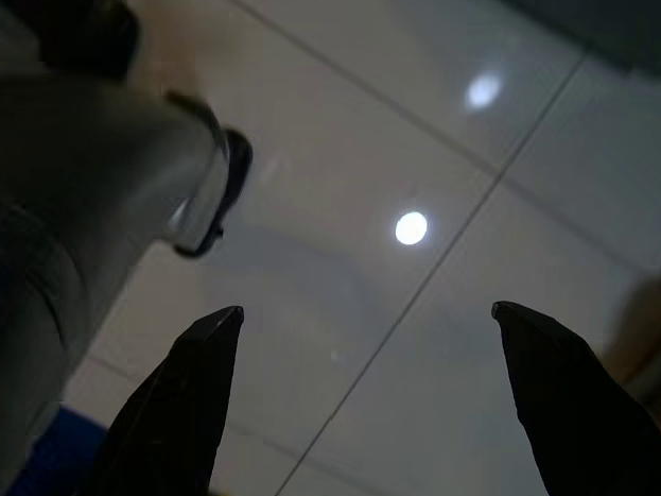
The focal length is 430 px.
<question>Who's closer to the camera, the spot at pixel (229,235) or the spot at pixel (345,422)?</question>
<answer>The spot at pixel (229,235).</answer>
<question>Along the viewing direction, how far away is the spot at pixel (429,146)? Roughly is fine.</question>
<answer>55 cm.</answer>
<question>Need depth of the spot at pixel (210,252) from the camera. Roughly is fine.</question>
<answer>57 cm.</answer>
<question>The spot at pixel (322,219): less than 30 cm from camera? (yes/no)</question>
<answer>No.</answer>
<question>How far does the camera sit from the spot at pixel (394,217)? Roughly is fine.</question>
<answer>57 cm.</answer>
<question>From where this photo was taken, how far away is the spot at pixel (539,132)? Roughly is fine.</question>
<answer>55 cm.</answer>
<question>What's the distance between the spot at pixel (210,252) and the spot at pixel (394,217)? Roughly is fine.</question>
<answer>25 cm.</answer>
